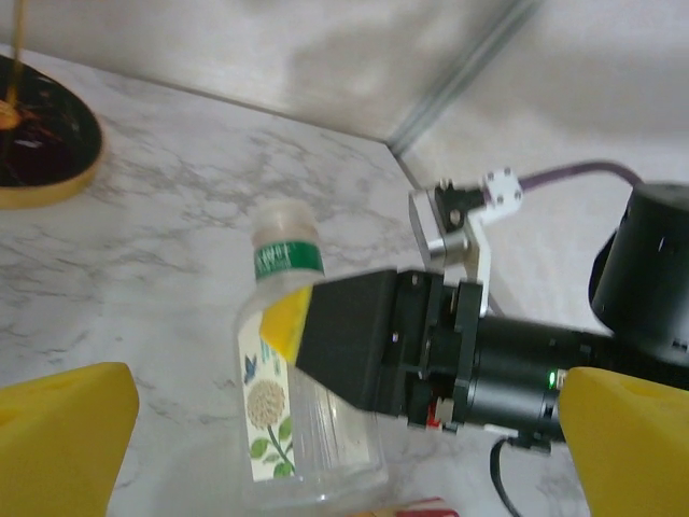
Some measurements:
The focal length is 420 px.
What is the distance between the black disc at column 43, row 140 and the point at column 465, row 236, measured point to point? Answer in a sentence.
They're about 12.8 inches apart.
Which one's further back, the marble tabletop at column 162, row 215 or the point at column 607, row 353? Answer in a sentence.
The marble tabletop at column 162, row 215 is further away.
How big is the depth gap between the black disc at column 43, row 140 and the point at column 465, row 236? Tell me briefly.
4.2 inches more distance.
